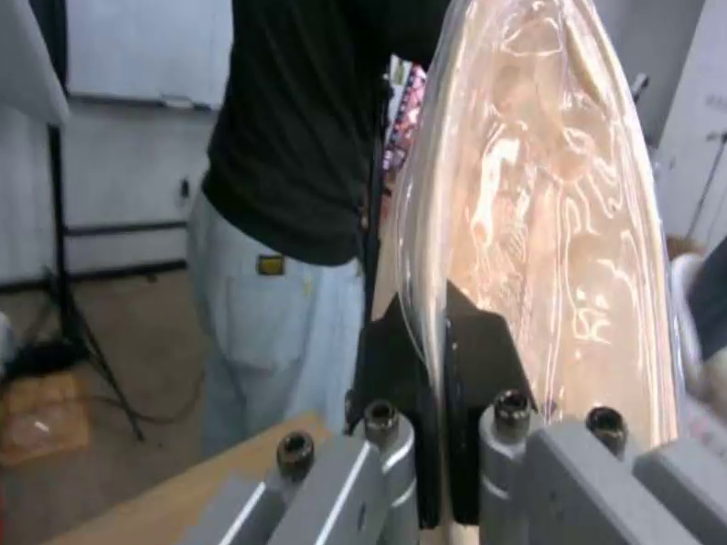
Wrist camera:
Which is nearer in depth, point (191, 8) or point (262, 203)?
1: point (262, 203) 2: point (191, 8)

1

Kindly provide the distance between point (88, 388) and point (302, 240).
1: 2.40 m 2: 1.41 m 3: 4.07 m 4: 0.83 m

2

How far is point (133, 23) from me, looking through this camera?
1: 3.55 m 2: 2.22 m

2

